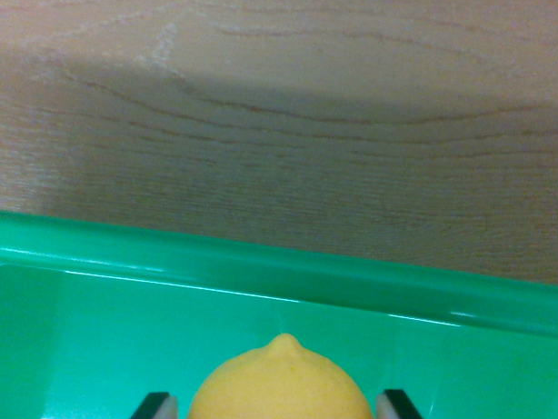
Measured from the camera, the surface at 251,172 is 11.1 inches away.
Going straight from the surface at 470,364 to the surface at 160,380 covers 6.1 inches.
Seen from the camera, the surface at 470,364 lies at a depth of 10.7 inches.
Looking through the camera, the surface at 542,223 is about 10.7 inches away.
The range from the camera to the surface at 160,380 is 11.1 inches.
